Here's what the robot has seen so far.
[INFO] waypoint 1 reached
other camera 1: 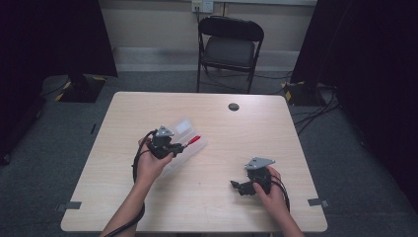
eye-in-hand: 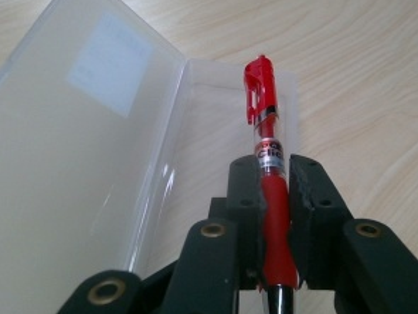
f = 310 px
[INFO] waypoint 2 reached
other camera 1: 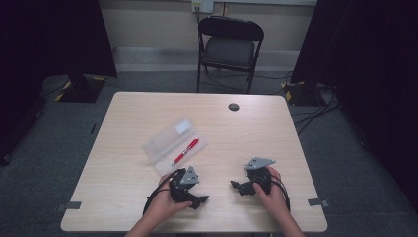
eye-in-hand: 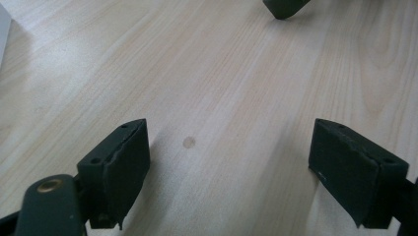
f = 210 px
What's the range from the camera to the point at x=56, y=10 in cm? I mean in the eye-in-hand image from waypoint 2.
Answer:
15.9 cm
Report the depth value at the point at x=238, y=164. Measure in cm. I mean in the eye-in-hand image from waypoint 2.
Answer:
10.4 cm
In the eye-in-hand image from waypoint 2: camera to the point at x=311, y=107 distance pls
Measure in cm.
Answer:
12.0 cm
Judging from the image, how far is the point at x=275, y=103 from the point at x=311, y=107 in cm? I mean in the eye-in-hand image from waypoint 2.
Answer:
2.1 cm
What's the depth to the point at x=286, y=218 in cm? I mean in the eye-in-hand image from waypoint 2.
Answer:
9.3 cm
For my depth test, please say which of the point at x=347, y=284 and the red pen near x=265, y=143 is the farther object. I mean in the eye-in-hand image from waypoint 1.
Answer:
the red pen near x=265, y=143
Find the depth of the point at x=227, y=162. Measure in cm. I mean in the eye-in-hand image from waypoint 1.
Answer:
18.3 cm
